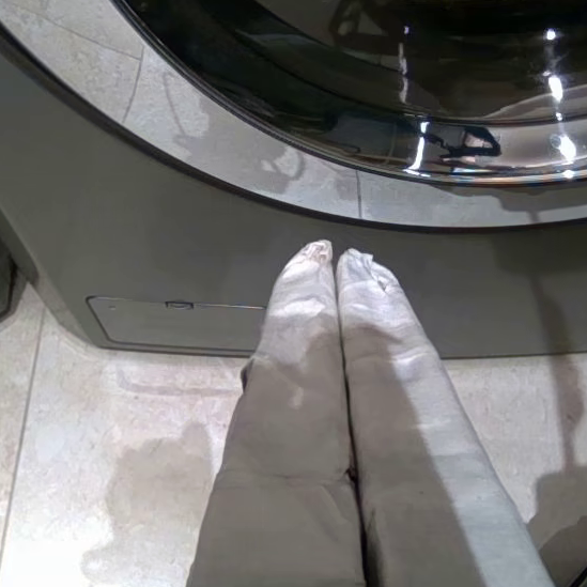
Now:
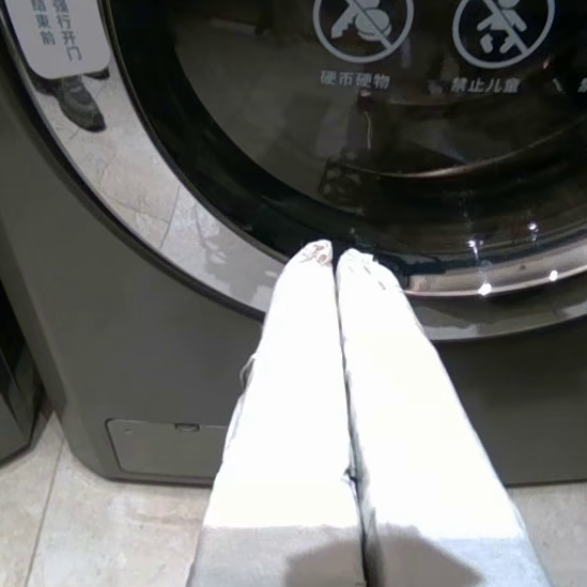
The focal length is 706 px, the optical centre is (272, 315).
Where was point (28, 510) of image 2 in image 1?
[13, 380]
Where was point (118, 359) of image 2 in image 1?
[92, 240]
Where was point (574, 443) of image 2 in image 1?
out of view
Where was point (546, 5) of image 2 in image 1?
out of view
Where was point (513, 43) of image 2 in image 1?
out of view
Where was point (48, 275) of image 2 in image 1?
out of view
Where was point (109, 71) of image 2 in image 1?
out of view
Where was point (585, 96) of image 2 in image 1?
out of view
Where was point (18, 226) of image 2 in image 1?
out of view
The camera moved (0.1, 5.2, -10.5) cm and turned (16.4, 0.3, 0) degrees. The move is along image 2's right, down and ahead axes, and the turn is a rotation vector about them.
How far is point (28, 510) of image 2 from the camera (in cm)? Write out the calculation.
Same point in image 1: (13, 380)
Lens distortion: small
With the camera's turn undone = (13, 380) rotated by (-16.4, -0.3, 0) degrees = (-10, 596)
Shift in y = 596 - 510 = 86 px
Pixels from centre = 596 - 315 = 281 px
Depth = (focal length * move down - pixels from centre * move ahead) / shift = (706 * 5.2 - 281 * (-10.5)) / 86 = (3671.2 - (-2950.5)) / 86 = 6621.7 / 86 = 77.0 cm
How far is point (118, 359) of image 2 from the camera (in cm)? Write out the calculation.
Same point in image 1: (92, 240)
Lens distortion: small
With the camera's turn undone = (92, 240) rotated by (-16.4, -0.3, 0) degrees = (86, 444)
Shift in y = 444 - 359 = 85 px
Pixels from centre = 444 - 315 = 129 px
Depth = (focal length * move down - pixels from centre * move ahead) / shift = (706 * 5.2 - 129 * (-10.5)) / 85 = (3671.2 - (-1354.5)) / 85 = 5025.7 / 85 = 59.1 cm
